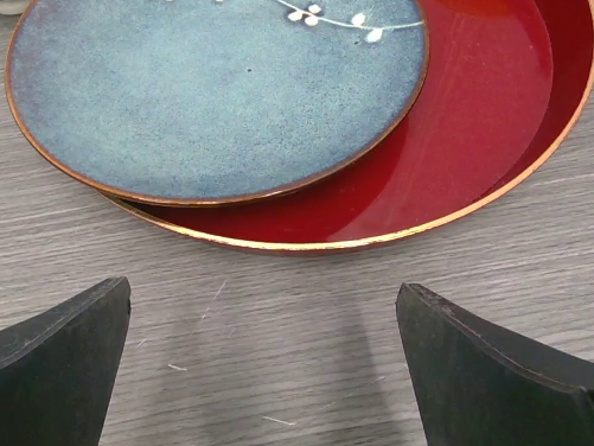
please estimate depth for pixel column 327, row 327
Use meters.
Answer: 0.199 m.
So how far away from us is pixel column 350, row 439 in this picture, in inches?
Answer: 7.0 in.
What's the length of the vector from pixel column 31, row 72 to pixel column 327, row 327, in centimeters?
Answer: 19.8 cm.
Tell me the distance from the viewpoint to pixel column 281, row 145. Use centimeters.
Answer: 22.2 cm.
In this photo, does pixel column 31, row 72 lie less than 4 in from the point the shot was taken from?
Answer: No.
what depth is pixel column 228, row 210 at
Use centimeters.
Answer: 21.1 cm.
